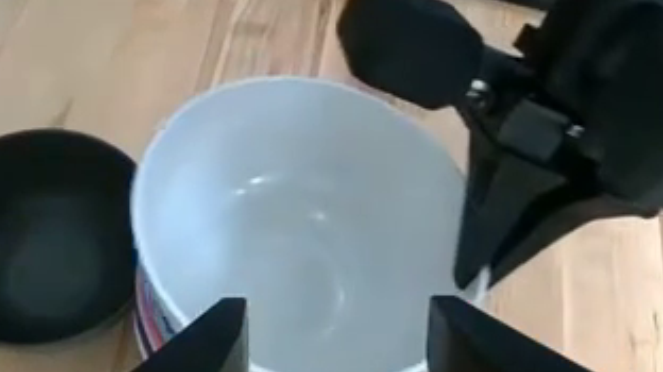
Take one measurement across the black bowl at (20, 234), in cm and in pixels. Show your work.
True size ~ 14.0 cm
Edges: (22, 132), (22, 343)
Apparent size = 343 - 132 = 211 px
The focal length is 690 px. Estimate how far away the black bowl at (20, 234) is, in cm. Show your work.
Depth = focal length * true size / apparent size = 690 * 14.0 / 211 = 45.8 cm
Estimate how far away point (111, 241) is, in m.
0.482
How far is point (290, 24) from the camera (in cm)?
64.5
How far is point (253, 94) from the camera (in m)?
0.310
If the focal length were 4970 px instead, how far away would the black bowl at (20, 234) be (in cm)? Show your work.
Depth = focal length * true size / apparent size = 4970 * 14.0 / 211 = 329.8 cm
